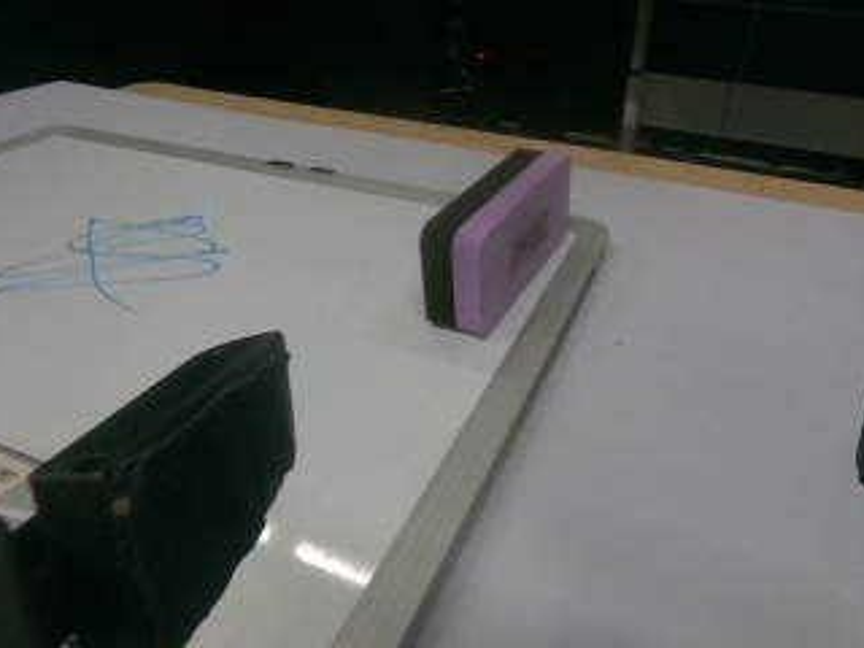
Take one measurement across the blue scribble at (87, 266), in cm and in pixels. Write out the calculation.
Real size ≈ 10.7 cm
Edge pixels: (3, 269), (216, 262)
Apparent size = √((216 - 3)² + (269 - 262)²) = 213 px
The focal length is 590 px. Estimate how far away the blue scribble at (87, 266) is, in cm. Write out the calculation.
Distance from the camera = focal length × real size / apparent size = 590 × 10.7 / 213 = 29.6 cm
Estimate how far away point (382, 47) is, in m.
1.528
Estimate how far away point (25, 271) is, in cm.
29.7
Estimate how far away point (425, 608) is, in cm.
17.2
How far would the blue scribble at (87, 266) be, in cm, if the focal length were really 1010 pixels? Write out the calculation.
Distance from the camera = focal length × real size / apparent size = 1010 × 10.7 / 213 = 50.7 cm
